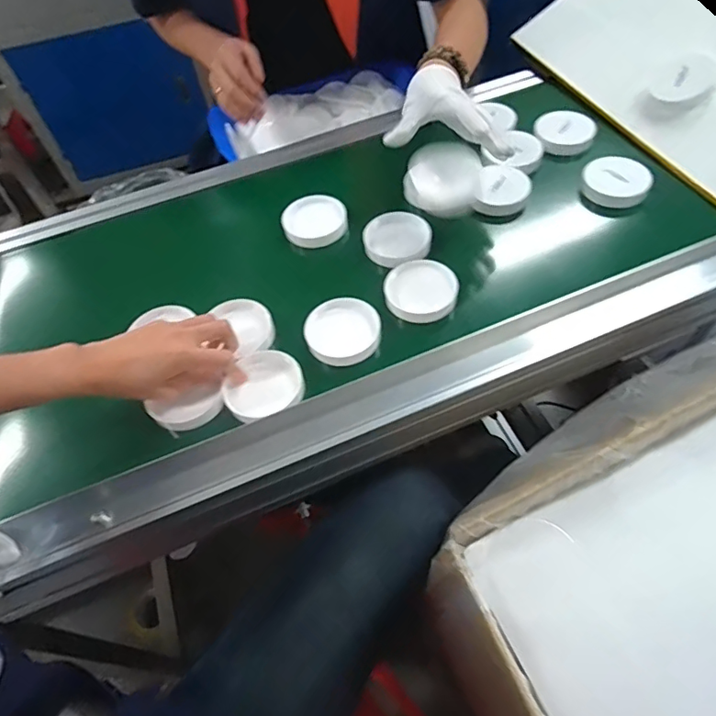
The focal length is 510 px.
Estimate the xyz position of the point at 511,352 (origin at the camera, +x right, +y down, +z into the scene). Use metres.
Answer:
(0.157, -0.005, 0.518)

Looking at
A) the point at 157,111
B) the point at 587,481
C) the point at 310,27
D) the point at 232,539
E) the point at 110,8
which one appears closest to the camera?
the point at 587,481

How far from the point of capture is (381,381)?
1.657 ft

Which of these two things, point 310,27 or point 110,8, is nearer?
point 310,27

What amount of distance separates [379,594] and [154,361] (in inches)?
12.20

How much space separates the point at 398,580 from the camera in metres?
0.507

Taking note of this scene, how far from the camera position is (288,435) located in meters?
0.487

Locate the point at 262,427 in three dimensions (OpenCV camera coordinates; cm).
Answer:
(-9.1, 6.6, 49.0)

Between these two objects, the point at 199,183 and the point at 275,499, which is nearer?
the point at 275,499

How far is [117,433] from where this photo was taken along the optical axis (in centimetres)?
52.1

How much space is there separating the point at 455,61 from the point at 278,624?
68.3 centimetres

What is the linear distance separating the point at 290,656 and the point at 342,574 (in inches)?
3.29

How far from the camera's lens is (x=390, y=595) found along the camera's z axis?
0.507 m

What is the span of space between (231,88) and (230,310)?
38.4 cm

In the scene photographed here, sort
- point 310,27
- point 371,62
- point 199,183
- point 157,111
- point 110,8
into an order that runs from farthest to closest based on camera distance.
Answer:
1. point 157,111
2. point 110,8
3. point 371,62
4. point 310,27
5. point 199,183

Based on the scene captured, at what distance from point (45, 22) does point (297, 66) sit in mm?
1116

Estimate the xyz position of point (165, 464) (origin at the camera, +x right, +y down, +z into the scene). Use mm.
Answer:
(-176, 98, 475)

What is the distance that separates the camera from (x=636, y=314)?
526mm

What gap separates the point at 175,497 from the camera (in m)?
0.465

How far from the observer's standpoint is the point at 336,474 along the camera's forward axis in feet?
1.728

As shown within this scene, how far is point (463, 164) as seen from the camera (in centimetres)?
55.1

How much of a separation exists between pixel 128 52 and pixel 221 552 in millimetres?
1507

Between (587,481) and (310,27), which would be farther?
(310,27)
